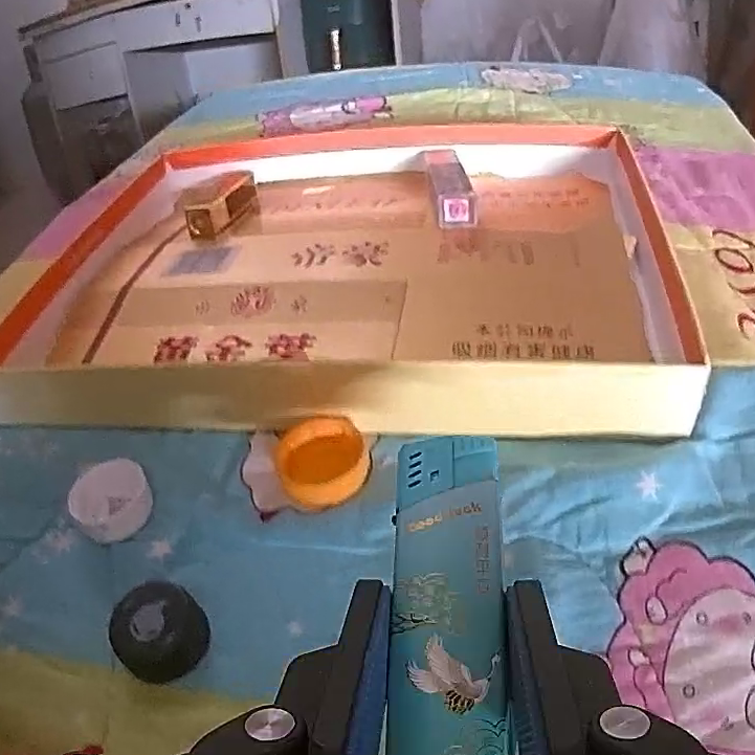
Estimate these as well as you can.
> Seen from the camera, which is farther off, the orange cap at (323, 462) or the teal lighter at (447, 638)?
The orange cap.
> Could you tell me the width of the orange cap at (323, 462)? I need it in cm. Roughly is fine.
3 cm.
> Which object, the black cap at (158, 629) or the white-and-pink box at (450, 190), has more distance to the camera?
The white-and-pink box.
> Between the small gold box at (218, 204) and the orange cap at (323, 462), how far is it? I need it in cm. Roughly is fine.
21 cm.
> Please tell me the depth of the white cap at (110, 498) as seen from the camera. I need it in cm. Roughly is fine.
20 cm.
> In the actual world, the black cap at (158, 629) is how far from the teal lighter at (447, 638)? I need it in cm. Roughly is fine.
10 cm.
